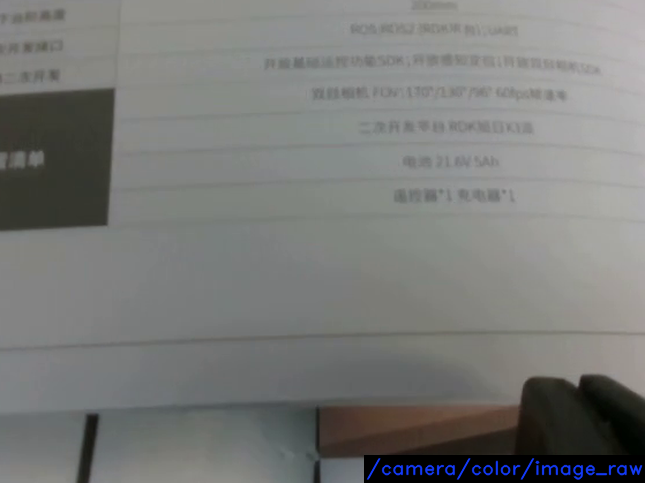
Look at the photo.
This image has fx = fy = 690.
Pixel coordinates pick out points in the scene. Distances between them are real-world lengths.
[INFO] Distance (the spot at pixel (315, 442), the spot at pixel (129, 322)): 5.8 cm.
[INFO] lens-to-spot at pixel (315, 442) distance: 16.8 cm.
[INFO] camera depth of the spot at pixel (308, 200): 14.7 cm.
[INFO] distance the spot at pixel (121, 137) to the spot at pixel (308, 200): 4.3 cm.
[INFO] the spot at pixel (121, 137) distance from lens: 15.1 cm.
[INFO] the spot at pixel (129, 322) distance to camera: 13.7 cm.
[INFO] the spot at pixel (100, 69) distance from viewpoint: 15.7 cm.
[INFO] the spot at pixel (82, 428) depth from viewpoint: 15.7 cm.
